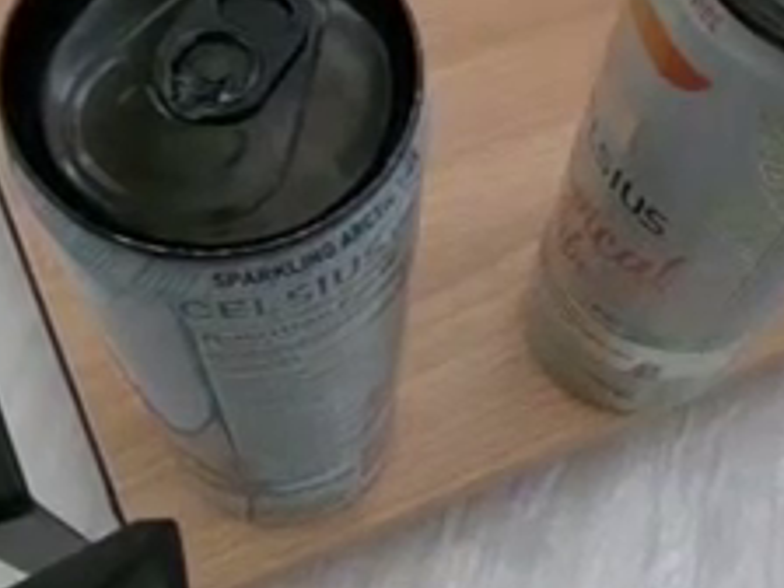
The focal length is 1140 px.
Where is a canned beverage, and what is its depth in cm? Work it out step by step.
Position in the image: (208, 82)
Opposite edges: (40, 208), (414, 208)
Apparent size = 414 − 40 = 374 px
Real size ≈ 4.8 cm
Depth = focal length × real size / apparent size = 1140 × 4.8 / 374 = 14.6 cm
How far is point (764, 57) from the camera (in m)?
0.162
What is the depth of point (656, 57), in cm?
18.2
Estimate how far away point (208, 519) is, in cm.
28.6
